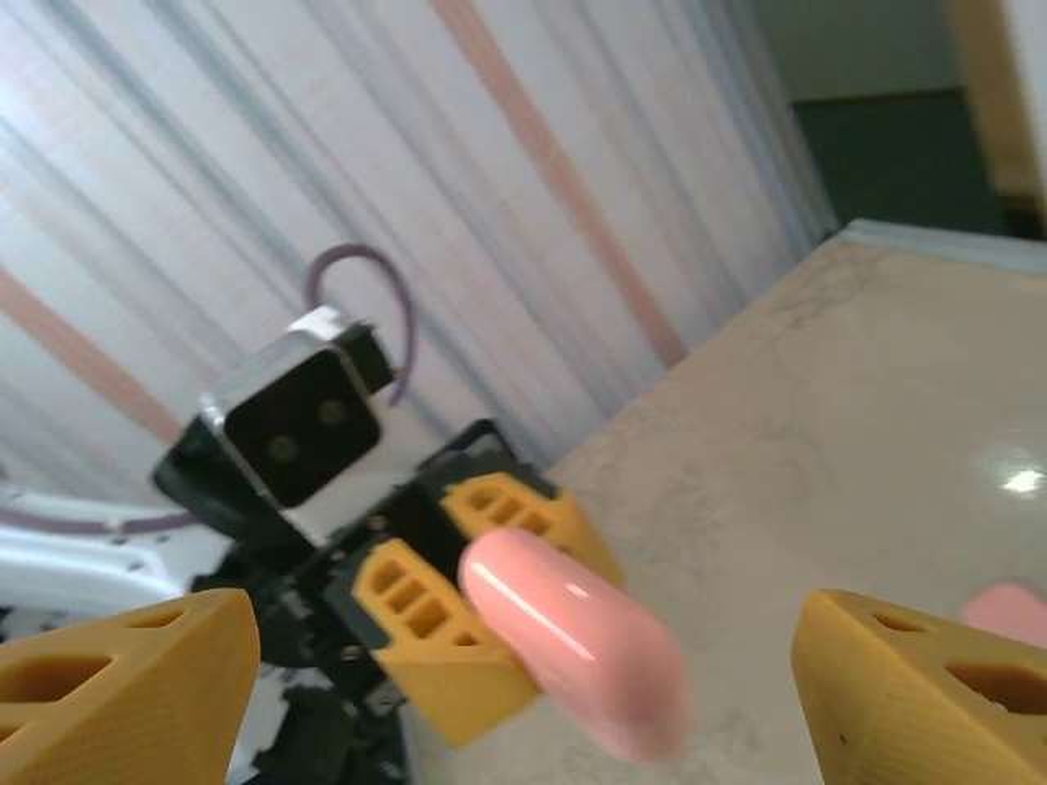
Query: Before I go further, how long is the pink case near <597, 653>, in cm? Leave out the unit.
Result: 6.2
